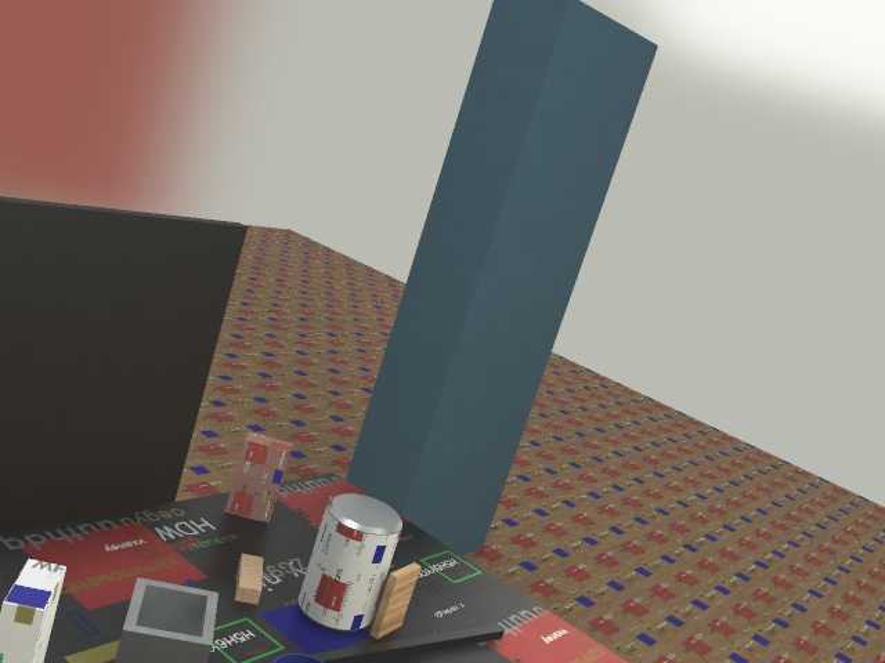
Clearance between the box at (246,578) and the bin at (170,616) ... 2.5 in
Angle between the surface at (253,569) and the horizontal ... 0 degrees
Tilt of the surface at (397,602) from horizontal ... 90 degrees
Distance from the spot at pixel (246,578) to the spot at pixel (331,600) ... 3.4 in
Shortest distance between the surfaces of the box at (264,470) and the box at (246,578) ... 4.1 in
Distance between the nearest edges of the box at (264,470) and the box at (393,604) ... 7.8 in
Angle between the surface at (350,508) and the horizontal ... 0 degrees
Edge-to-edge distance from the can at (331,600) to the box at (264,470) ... 5.1 in
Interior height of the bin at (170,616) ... 1.3 in
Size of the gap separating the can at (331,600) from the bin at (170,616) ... 4.0 in
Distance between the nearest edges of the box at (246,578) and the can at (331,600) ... 1.5 in
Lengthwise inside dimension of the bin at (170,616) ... 2.4 in
